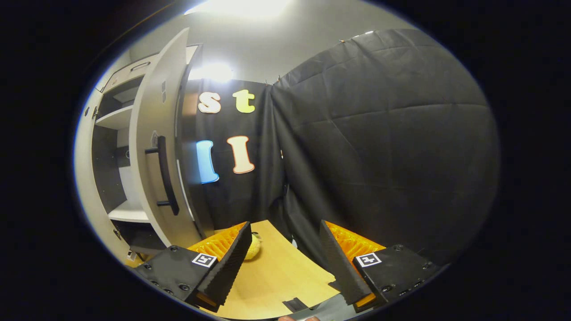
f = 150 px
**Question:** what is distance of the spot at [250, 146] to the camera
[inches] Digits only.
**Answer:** 43.8

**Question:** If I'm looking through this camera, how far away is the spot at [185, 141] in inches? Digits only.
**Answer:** 14.7

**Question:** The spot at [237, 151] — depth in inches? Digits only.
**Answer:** 40.5

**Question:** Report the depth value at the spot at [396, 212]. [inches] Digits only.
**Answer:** 17.7

